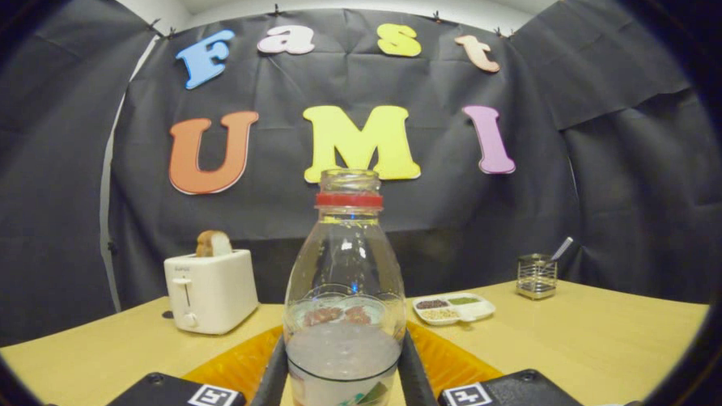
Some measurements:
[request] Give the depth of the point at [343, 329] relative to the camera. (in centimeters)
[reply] 9.3
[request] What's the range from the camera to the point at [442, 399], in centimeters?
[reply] 5.9
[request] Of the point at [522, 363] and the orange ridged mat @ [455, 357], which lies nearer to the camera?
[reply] orange ridged mat @ [455, 357]
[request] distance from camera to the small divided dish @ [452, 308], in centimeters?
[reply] 44.2
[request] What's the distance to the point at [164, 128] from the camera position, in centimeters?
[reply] 70.9
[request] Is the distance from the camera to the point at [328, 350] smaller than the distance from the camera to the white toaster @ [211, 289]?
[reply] yep
